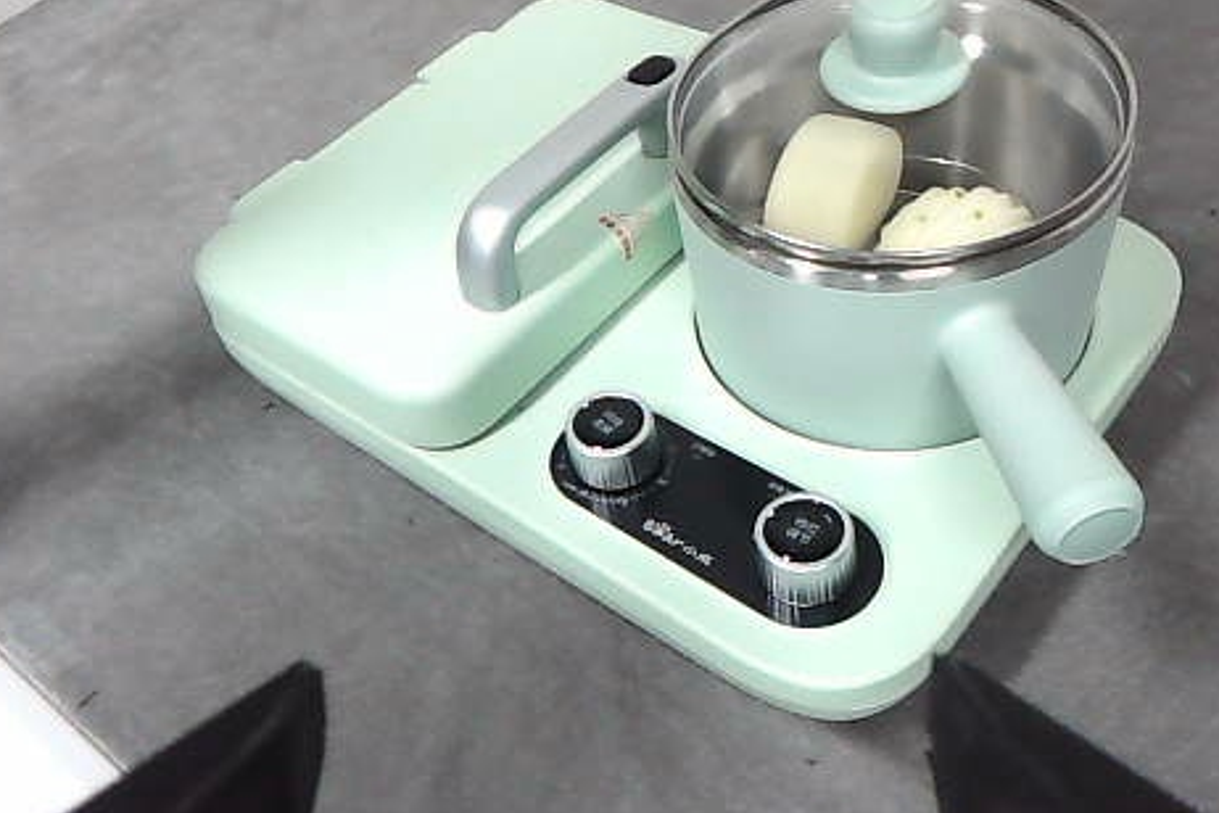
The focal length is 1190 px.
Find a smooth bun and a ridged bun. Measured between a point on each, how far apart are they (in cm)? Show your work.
Smooth bun: at (835, 178), depth: about 42.5 cm
Ridged bun: at (956, 220), depth: about 40.3 cm
Offset across the image: about 4.1 cm
Depth offset = 42.5 - 40.3 = 2.2 cm
Distance = sqrt(offset across the image^2 + depth offset^2) = sqrt(4.1^2 + 2.2^2) = 4.7 cm
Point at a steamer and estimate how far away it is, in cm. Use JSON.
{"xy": [864, 344], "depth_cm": 38.7}
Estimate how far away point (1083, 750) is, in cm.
9.8
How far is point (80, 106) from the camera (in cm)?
77.8
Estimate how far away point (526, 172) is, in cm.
45.4
